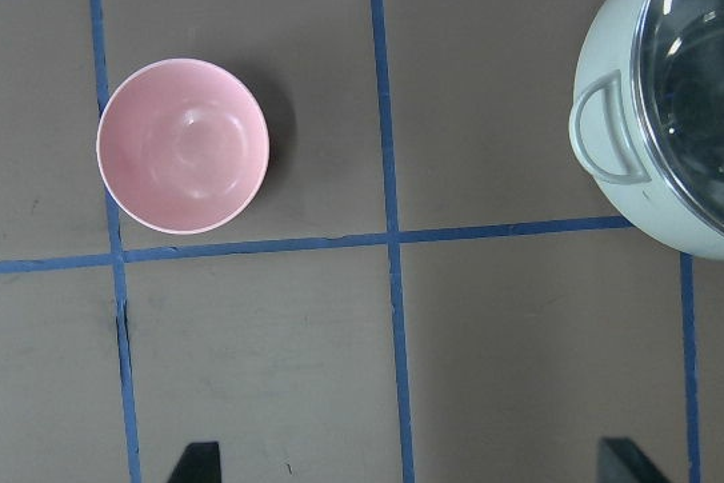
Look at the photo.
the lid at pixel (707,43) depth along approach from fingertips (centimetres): 31.6
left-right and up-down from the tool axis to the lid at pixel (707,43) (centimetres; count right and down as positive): (24.9, -16.6)
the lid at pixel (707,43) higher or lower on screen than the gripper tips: higher
